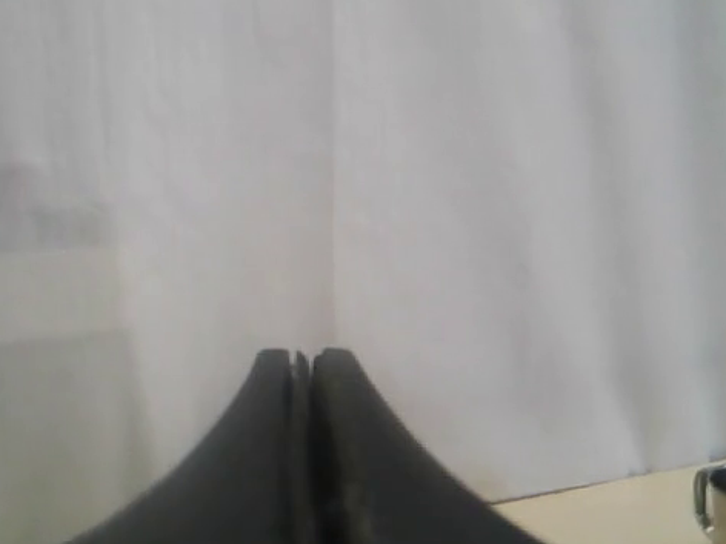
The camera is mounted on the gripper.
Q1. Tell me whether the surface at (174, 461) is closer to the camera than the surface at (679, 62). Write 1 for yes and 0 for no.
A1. 1

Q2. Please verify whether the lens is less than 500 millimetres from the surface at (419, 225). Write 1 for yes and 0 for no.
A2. 0

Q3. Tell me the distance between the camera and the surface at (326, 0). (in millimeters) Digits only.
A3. 681

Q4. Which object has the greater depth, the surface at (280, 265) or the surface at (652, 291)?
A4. surface at (652, 291)

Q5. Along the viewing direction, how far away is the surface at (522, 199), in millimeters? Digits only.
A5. 759

